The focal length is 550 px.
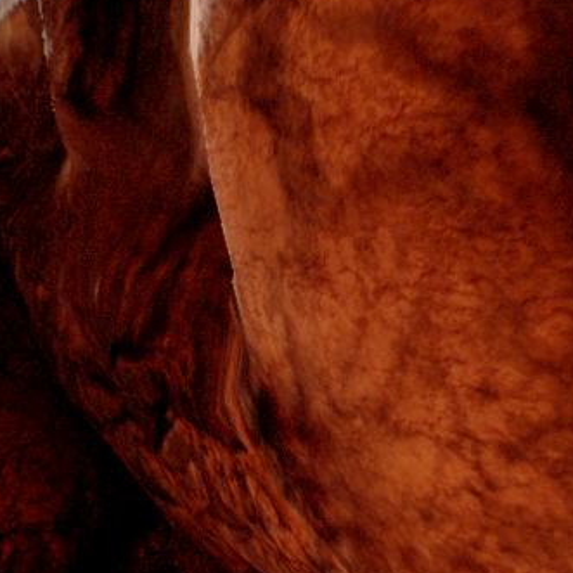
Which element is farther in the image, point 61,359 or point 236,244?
point 61,359

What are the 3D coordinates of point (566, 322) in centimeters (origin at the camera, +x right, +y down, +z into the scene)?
(124, 16, 230)

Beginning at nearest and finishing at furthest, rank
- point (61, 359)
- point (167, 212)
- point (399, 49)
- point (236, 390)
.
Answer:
point (399, 49) → point (236, 390) → point (167, 212) → point (61, 359)

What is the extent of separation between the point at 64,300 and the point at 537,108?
25.9 ft

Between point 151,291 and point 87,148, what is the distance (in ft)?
7.53

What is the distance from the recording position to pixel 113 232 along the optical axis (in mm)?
6948

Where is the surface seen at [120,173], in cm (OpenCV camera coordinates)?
(-196, -137, 702)

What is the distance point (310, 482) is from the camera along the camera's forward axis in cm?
435

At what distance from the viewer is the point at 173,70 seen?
6.38m

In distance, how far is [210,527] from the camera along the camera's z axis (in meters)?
7.25

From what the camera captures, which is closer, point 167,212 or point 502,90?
point 502,90

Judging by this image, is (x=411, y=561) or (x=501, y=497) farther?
(x=411, y=561)

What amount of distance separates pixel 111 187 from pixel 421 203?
526cm

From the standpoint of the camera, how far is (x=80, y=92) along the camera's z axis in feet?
23.8

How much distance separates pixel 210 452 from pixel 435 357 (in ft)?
12.0

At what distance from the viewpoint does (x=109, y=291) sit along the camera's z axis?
22.7ft

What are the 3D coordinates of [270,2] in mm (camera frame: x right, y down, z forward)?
(-75, -1643, 3215)

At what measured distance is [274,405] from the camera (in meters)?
4.41

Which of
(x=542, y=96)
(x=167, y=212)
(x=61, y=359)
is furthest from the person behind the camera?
(x=61, y=359)

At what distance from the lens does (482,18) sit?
7.73ft

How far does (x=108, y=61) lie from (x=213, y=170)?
13.4 feet

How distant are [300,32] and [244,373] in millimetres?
2724

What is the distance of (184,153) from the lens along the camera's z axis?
6497 mm
